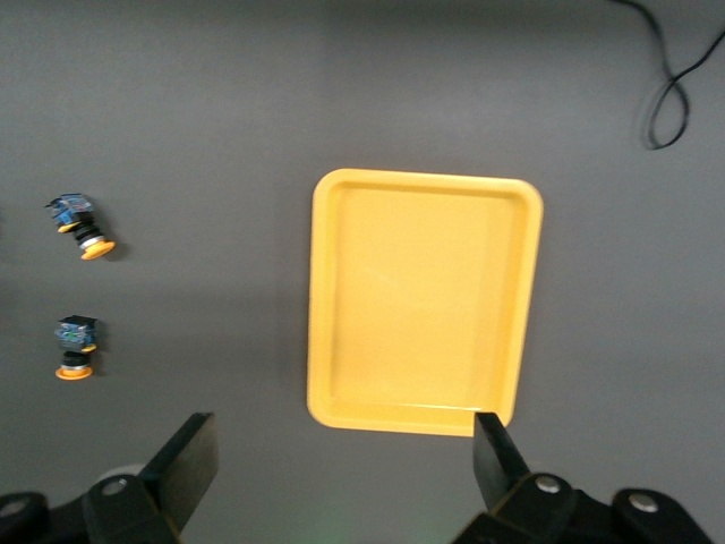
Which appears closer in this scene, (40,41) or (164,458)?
(164,458)

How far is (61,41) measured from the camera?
0.51 meters

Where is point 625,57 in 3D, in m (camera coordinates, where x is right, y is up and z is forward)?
(0.294, 0.245, 0.491)

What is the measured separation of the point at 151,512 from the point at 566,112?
0.55m

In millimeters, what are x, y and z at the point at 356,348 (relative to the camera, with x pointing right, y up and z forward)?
(-13, -99, 580)

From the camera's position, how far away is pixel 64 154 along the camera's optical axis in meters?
0.54

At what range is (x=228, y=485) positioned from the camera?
2.098ft

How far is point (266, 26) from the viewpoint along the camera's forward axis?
49.8 cm

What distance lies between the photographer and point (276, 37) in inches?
19.72

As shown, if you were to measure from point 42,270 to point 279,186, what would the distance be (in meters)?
0.34

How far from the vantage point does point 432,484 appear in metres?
0.63

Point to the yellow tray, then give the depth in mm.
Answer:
[420, 302], 563 mm

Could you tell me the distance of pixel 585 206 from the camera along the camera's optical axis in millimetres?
529

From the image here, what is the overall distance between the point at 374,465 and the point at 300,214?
0.37 meters

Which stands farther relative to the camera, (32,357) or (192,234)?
(32,357)

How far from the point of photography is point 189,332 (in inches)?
23.14

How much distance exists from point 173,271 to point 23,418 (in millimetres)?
330

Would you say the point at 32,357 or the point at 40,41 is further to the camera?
the point at 32,357
